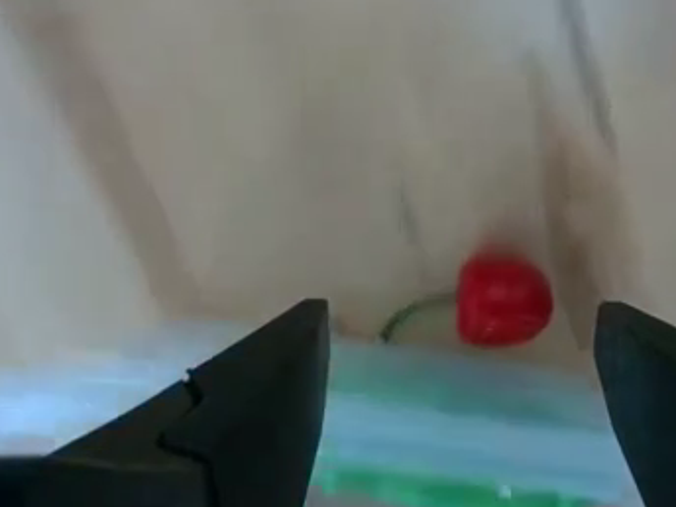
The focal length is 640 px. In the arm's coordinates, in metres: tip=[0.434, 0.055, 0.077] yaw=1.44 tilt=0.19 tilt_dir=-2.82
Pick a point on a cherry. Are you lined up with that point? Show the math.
Cherry: at (504, 299)
Spot straight below the gripper: (464, 212)
Gap right in the picture ≈ 0.014 m
Gap up in the picture ≈ -0.026 m
Picture right, in the arm's axes = (cos(yaw), sin(yaw)) = (cos(1.44), sin(1.44)) = (0.130, 0.991)
Picture up, in the arm's axes = (-sin(yaw), cos(yaw)) = (-0.991, 0.130)
Move = gap right × picture right + gap up × picture up = 0.014 × (0.130, 0.991) + (-0.026) × (-0.991, 0.130) = (0.028, 0.010) m
Goal = tip + move = (0.434, 0.055) + (0.028, 0.010) = (0.462, 0.065) m
Distance to move = √(0.028² + 0.010²) = 0.030 m
Lined up (within 0.02 m)? 0.030 ≥ 0.02, so no
